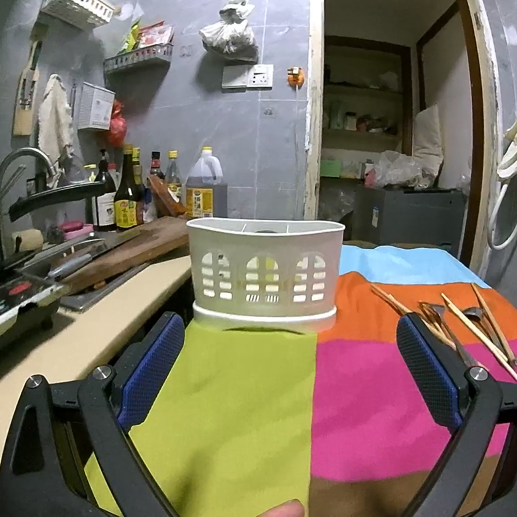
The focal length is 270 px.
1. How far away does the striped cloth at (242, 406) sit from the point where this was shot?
The striped cloth at (242, 406) sits about 19.6 cm away.
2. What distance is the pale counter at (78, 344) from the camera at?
Somewhere near 23.0 cm.
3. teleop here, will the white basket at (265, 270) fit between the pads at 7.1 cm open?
No.
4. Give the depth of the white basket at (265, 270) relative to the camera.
It's about 30.0 cm away.
